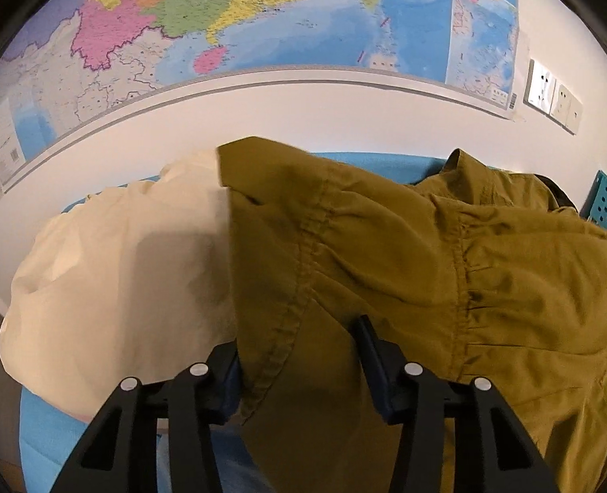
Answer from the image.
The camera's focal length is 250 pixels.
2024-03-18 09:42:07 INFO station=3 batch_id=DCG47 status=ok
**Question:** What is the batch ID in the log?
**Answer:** The batch ID is DCG47.

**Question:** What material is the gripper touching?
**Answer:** Fabric

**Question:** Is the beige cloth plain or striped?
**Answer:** Plain

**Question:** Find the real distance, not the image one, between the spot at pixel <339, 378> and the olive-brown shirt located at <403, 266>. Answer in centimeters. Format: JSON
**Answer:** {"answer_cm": 7}

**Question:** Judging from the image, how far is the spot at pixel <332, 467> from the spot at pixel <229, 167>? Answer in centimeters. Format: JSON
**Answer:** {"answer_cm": 17}

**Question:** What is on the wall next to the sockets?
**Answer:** A colourful map

